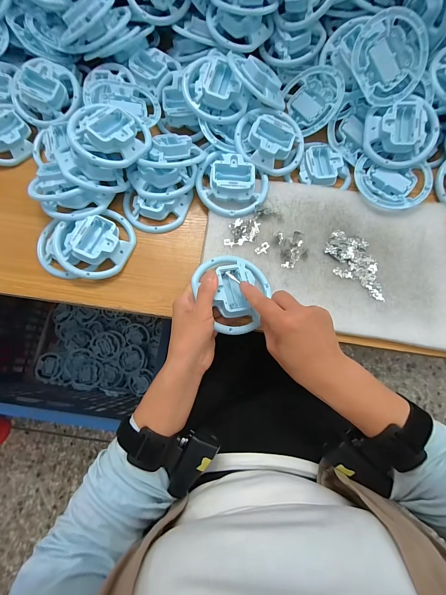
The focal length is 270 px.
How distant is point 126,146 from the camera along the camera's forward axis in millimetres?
352

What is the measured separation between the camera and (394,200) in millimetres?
378

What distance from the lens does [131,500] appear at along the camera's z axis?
0.250m

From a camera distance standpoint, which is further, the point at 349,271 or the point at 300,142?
the point at 300,142

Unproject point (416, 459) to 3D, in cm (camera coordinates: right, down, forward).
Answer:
(16.7, 14.0, 22.9)

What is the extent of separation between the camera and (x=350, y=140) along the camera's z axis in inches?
15.93

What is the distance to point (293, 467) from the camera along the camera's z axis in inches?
12.15

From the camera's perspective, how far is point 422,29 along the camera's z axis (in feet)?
1.146

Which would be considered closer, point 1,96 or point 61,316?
point 1,96

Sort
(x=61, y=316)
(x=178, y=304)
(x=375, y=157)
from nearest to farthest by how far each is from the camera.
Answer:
(x=178, y=304), (x=375, y=157), (x=61, y=316)

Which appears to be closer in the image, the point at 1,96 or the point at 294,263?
the point at 294,263

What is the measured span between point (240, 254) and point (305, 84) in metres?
0.294

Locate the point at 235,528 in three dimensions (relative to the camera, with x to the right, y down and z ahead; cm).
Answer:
(0.9, 17.4, 19.9)

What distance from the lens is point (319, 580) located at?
15.8 centimetres

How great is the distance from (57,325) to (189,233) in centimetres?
89.8

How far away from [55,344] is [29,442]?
34.8 centimetres

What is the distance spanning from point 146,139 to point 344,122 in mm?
294

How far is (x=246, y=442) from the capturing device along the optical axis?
33.4 cm

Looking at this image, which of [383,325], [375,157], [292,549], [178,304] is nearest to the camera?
[292,549]

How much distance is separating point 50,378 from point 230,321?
940 mm

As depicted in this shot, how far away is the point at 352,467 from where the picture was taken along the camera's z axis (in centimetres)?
26.7

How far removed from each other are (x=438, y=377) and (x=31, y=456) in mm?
1500

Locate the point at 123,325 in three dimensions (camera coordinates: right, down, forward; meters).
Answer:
(-0.367, 0.105, 0.983)
